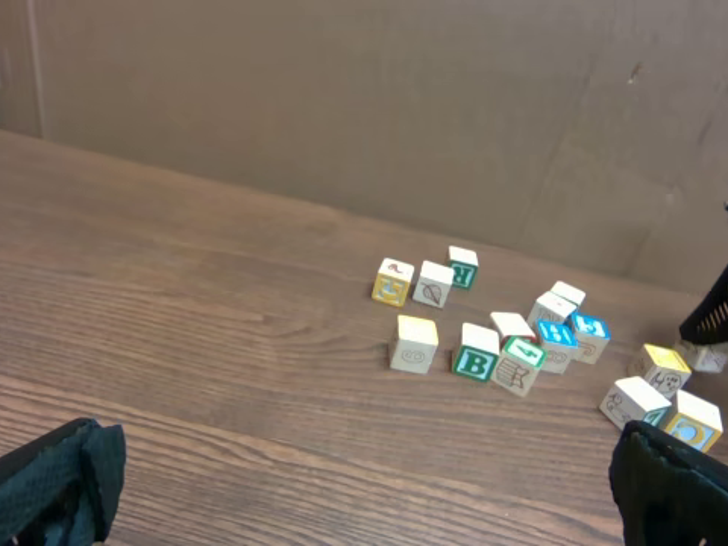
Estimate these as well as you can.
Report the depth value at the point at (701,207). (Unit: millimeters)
around 587 millimeters
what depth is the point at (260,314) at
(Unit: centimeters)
around 40.3 centimeters
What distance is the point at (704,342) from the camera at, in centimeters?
around 43.7 centimeters
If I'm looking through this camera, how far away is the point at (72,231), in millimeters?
around 447 millimeters
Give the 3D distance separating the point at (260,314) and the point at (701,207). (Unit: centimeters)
around 52.8 centimeters
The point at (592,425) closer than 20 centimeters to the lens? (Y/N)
N
